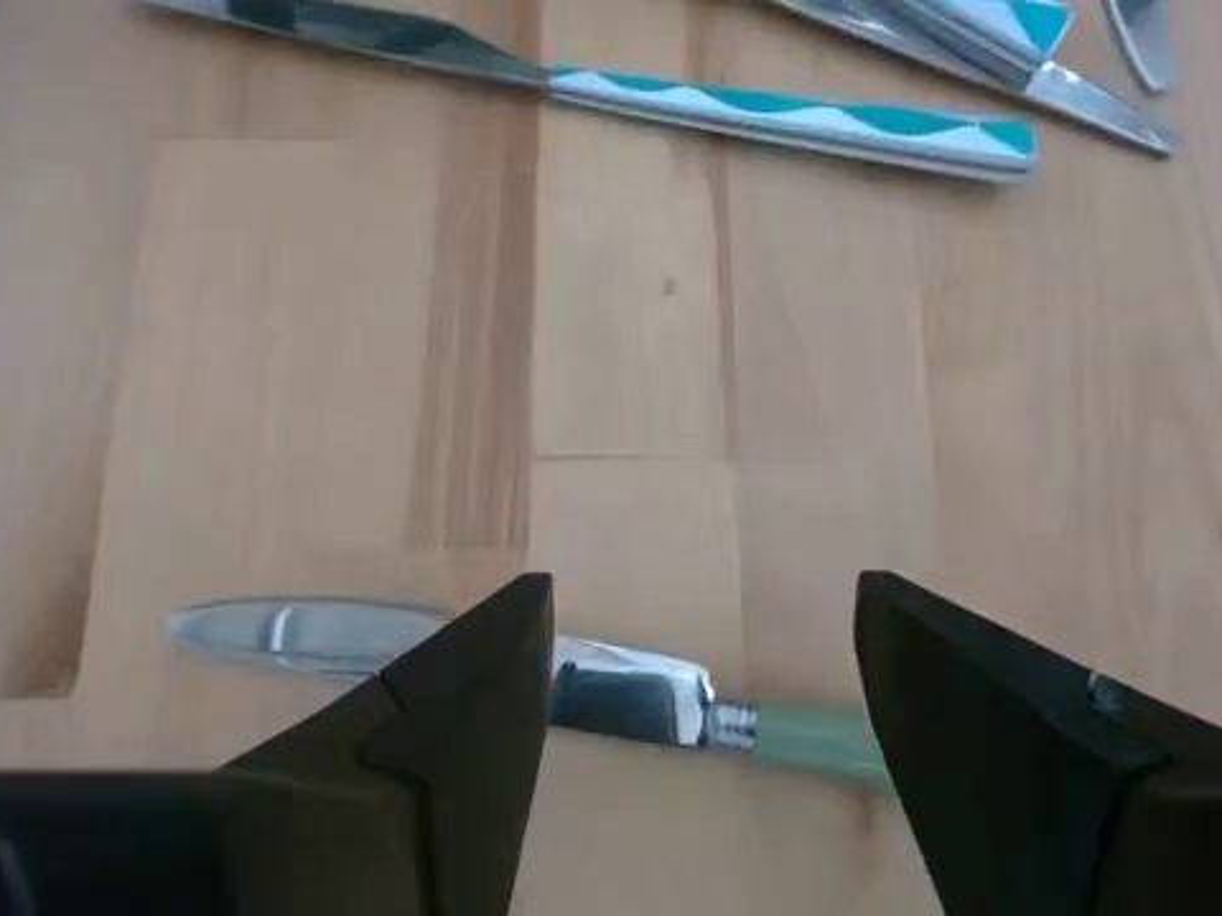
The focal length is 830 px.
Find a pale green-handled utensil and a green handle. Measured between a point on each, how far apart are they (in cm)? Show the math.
Pale green-handled utensil: pixel (632, 695), depth ~ 16.4 cm
Green handle: pixel (813, 739), depth ~ 16.6 cm
Gap across the image ~ 3.8 cm
Depth gap = 16.6 - 16.4 = 0.2 cm
Straight-line distance = sqrt(gap across the image**2 + depth gap**2) = sqrt(3.8**2 + 0.2**2) = 3.8 cm
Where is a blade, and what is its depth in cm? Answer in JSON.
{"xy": [428, 49], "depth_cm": 19.9}
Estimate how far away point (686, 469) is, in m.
0.182
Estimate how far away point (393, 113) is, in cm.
19.8
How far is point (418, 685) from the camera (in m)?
0.072
